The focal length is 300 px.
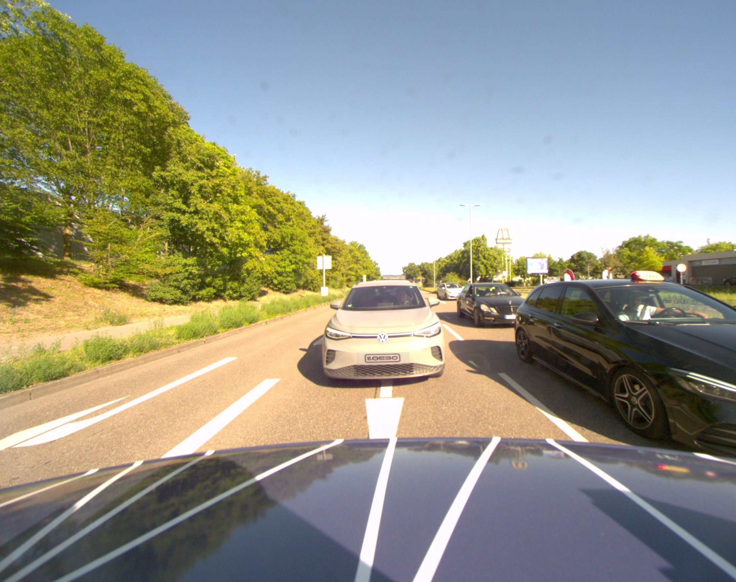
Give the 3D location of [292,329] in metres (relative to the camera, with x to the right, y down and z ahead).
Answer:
(-2.91, 1.49, 12.39)

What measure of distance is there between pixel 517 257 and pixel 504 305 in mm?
74747

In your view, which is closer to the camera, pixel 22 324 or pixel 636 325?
pixel 636 325

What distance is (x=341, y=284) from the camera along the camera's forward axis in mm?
60412

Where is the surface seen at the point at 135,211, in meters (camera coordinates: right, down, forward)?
(-12.48, -4.32, 17.67)

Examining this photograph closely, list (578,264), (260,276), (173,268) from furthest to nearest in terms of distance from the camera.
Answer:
(578,264) > (260,276) > (173,268)

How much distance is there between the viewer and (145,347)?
7.25 meters

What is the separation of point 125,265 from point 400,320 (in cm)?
1443

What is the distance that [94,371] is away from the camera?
6.26 m

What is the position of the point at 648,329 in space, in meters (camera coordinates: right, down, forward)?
(4.08, 0.55, 4.08)

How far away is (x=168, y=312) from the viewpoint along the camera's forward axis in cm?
1461

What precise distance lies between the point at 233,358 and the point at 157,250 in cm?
1511

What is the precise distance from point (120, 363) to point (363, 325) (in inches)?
218

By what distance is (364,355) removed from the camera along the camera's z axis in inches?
164

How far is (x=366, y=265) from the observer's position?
251 feet

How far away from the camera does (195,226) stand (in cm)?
1437

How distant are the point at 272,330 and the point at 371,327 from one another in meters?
8.49

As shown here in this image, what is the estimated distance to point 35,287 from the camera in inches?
481

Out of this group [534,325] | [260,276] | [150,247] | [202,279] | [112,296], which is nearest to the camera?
[534,325]

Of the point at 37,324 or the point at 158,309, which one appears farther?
the point at 158,309

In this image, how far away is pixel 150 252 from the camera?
1832 centimetres

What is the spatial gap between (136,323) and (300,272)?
2185 cm

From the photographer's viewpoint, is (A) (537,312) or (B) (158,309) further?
(B) (158,309)
